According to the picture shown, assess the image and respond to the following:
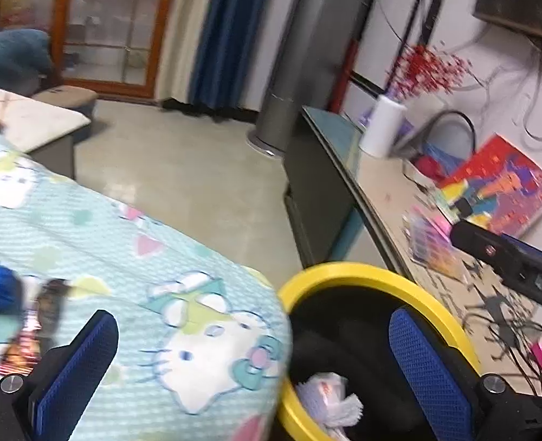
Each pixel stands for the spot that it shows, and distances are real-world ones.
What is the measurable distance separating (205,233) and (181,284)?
946 millimetres

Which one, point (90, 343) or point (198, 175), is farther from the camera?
point (198, 175)

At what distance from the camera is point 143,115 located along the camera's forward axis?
6.115ft

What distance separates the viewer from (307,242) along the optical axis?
1116mm

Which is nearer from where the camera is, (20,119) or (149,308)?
(149,308)

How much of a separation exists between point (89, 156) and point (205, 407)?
148.3 centimetres

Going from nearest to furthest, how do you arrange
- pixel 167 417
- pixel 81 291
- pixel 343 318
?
pixel 167 417 → pixel 81 291 → pixel 343 318

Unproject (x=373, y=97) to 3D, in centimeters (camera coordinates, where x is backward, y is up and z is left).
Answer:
(-154.2, 61.4, -51.8)

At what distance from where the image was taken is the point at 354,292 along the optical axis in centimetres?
41.3

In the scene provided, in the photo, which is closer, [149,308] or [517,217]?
[149,308]

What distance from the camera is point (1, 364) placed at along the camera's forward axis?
136 mm

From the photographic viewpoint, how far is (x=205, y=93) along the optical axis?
1903 millimetres

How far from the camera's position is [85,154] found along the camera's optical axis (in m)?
1.361

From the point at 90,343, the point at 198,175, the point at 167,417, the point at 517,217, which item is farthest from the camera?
the point at 198,175

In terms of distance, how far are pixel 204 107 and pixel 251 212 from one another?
42.44 inches

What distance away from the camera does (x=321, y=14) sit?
1454 mm

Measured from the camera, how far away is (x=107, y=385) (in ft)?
0.532

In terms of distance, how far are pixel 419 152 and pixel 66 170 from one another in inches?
44.88

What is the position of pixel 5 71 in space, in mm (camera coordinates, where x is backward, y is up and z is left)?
(-1208, 795, 1376)

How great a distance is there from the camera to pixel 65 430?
0.197 feet

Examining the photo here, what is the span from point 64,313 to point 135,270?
69 millimetres

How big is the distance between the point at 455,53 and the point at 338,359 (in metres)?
1.113

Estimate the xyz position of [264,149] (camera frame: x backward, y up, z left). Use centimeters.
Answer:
(-186.9, 40.0, 3.6)
